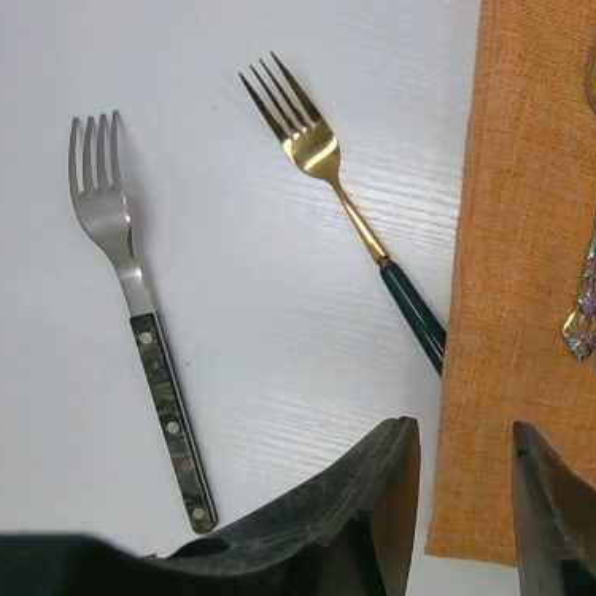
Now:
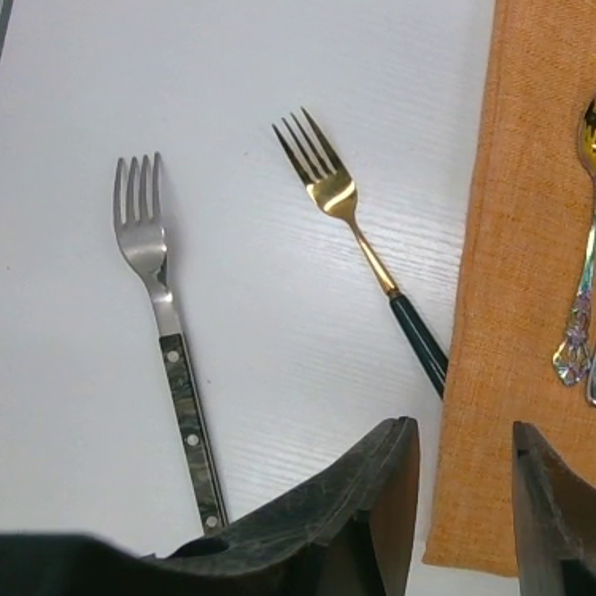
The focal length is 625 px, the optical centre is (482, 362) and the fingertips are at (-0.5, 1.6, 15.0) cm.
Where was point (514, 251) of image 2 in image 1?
[516, 211]
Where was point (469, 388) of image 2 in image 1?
[470, 366]
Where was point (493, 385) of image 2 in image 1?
[496, 361]
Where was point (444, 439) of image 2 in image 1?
[443, 422]
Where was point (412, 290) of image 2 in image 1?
[404, 258]
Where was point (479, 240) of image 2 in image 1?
[476, 200]
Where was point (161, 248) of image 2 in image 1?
[124, 219]
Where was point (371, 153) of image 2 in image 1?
[352, 103]
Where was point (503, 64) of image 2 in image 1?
out of view
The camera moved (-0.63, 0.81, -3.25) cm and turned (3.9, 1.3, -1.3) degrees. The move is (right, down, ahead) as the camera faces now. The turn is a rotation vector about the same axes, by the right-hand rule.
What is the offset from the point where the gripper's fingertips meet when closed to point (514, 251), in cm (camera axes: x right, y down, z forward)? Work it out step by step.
Match in image 1: (516, 211)
Lens distortion: small
Corrected for the turn = (516, 211) rotated by (-3.9, -1.3, 1.3) degrees = (504, 256)
Parallax in x = 504 - 514 = -10 px
Pixels from centre = 504 - 482 = 22 px
Depth = (focal length · move right - pixels from centre · move ahead) / parallax = (625 · (-0.63) - 22 · (-3.25)) / (-10) = (-393.75 - (-71.5)) / (-10) = -322.25 / (-10) = 32.2 cm
Right of the camera = (x - centre x) · depth / focal length = (514 - 482) · 32.2 / 625 = 1.6 cm
Down from the camera = (y - centre y) · depth / focal length = (251 - 362) · 32.2 / 625 = -5.7 cm
Offset = (right, down, depth) - fingertips = (1.6, -5.7, 32.2) - (-0.5, 1.6, 15.0) = (2.1, -7.3, 17.2) cm
Would the fingertips close on that exact spot? no
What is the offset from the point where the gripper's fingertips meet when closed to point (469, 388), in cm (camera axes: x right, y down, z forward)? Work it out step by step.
Match in image 1: (470, 366)
Lens distortion: small
Corrected for the turn = (470, 366) rotated by (-3.9, -1.3, 1.3) degrees = (455, 408)
Parallax in y = 408 - 388 = 20 px
Pixels from centre = 408 - 362 = 46 px
Depth = (focal length · move down - pixels from centre · move ahead) / parallax = (625 · 0.81 - 46 · (-3.25)) / 20 = (506.25 - (-149.5)) / 20 = 655.75 / 20 = 32.8 cm
Right of the camera = (x - centre x) · depth / focal length = (469 - 482) · 32.8 / 625 = -0.7 cm
Down from the camera = (y - centre y) · depth / focal length = (388 - 362) · 32.8 / 625 = 1.4 cm
Offset = (right, down, depth) - fingertips = (-0.7, 1.4, 32.8) - (-0.5, 1.6, 15.0) = (-0.2, -0.2, 17.8) cm
Would the fingertips close on that exact spot? no
